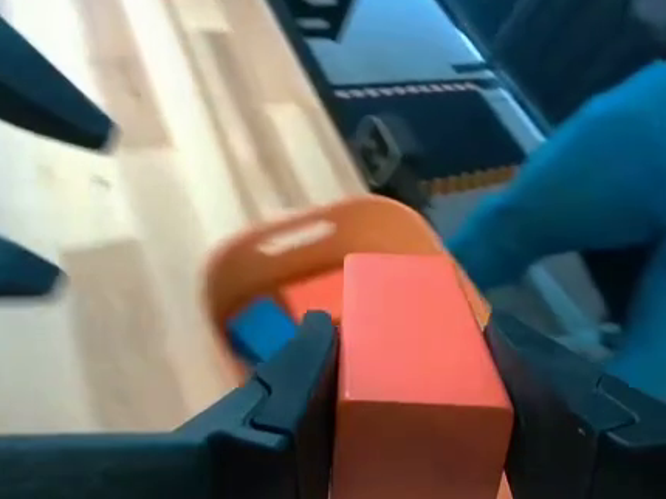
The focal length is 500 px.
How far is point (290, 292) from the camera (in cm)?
31.1
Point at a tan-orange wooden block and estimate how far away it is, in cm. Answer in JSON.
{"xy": [423, 409], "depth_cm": 8.1}
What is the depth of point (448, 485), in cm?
8.7
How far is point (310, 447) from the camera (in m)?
0.07
